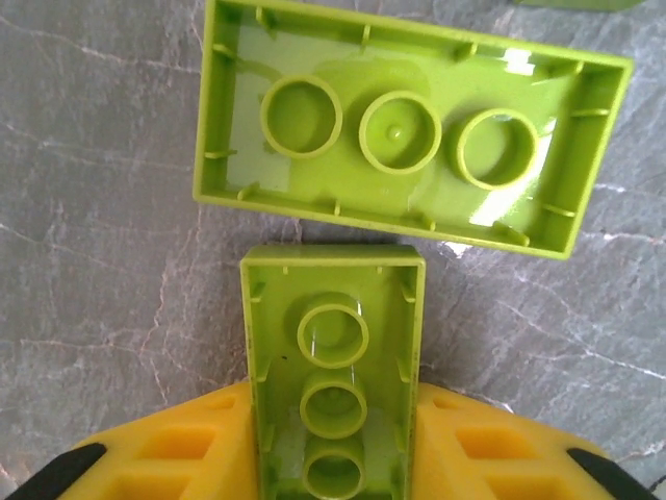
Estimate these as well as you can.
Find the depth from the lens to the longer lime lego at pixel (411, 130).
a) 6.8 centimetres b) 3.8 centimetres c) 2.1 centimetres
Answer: a
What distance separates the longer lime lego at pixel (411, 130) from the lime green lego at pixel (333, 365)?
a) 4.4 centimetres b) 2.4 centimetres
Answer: a
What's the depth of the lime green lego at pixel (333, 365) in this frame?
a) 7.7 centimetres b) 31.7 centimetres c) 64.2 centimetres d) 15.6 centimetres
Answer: a
